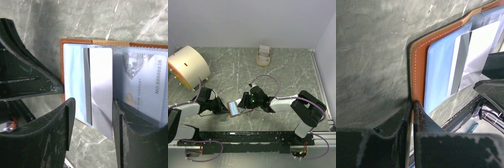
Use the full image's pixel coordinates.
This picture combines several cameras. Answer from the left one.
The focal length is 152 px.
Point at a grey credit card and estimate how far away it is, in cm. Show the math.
Position in the image: (101, 87)
Endpoints: (100, 48), (100, 132)
Size in the image = 132 − 48 = 84 px
True size ≈ 8.8 cm
Depth = focal length × true size / size in the image = 152 × 8.8 / 84 = 15.9 cm
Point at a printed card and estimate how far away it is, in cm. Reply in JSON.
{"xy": [147, 84], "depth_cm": 11.4}
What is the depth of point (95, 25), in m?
0.162
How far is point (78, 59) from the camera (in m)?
0.172
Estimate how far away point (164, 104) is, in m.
0.109
